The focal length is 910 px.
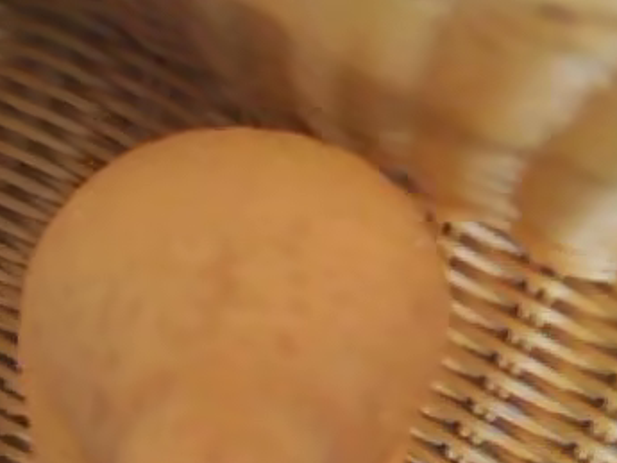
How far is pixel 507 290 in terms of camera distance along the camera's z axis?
0.18 m

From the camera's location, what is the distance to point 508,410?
18.4cm

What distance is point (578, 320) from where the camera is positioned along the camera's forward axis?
0.598 ft

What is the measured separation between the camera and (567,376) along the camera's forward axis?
0.602 ft

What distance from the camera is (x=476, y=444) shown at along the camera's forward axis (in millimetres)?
185

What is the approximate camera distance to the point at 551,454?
0.604ft

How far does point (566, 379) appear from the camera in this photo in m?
0.18
